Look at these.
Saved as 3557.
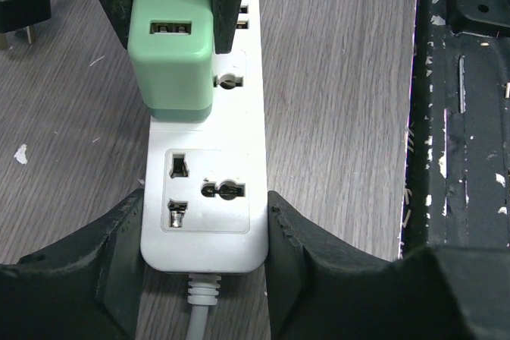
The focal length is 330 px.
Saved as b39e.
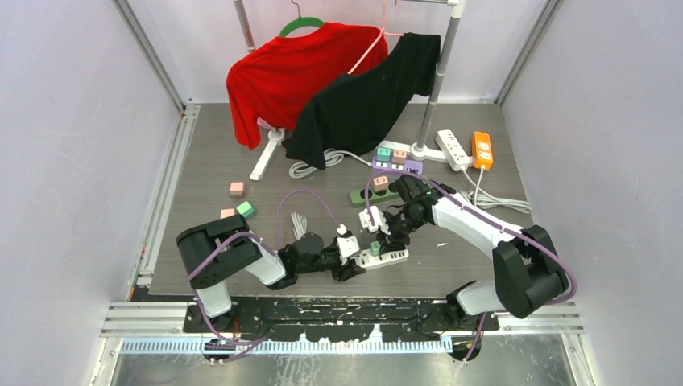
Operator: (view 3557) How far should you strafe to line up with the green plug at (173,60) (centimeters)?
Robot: left 0.8 cm
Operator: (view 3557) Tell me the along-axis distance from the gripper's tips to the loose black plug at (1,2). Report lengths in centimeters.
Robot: 6.8 cm
